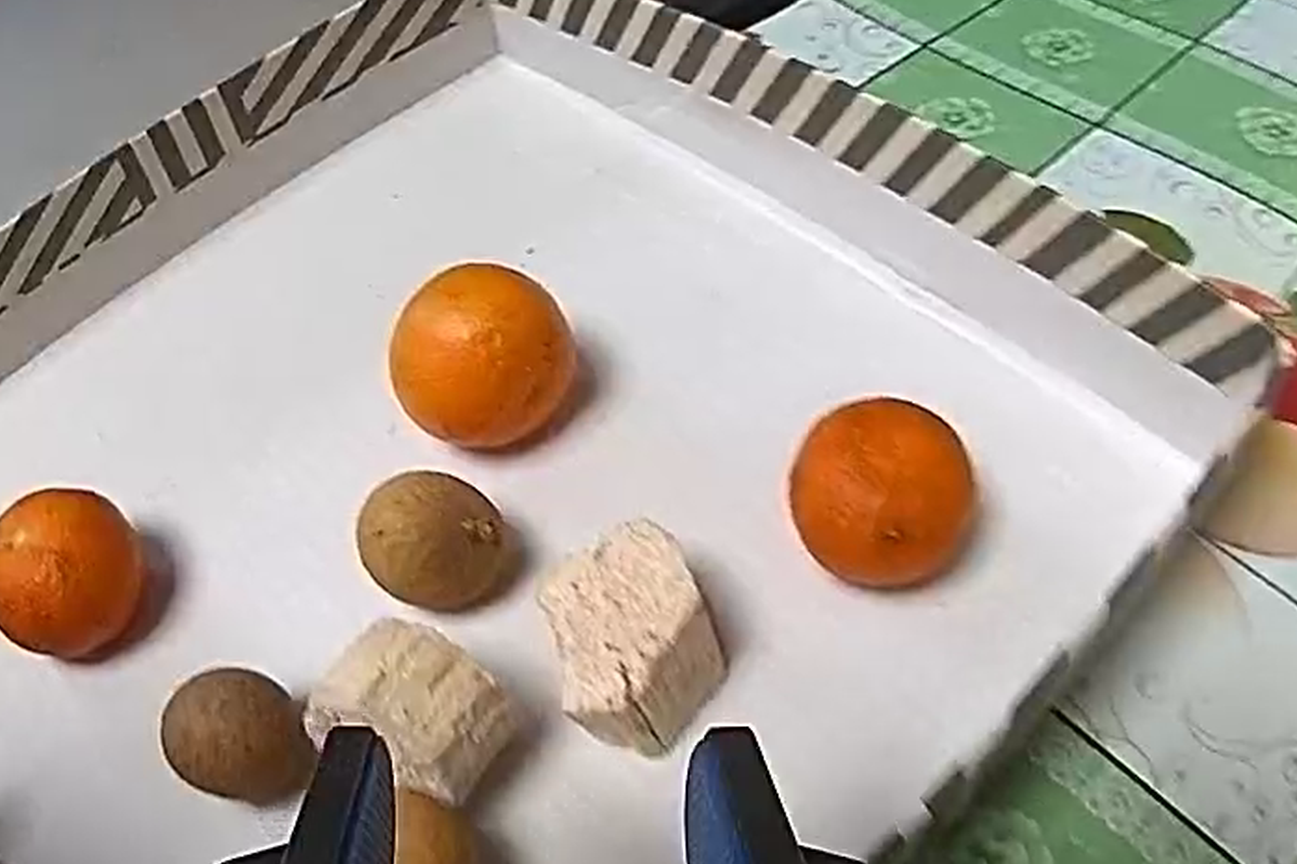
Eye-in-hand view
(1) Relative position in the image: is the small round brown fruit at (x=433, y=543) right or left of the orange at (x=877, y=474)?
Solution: left
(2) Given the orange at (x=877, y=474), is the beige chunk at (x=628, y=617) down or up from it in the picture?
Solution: down
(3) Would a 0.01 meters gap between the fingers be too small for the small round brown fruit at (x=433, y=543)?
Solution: Yes.
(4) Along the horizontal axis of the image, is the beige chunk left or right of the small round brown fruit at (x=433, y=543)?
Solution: right
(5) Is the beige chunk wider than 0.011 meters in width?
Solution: Yes.
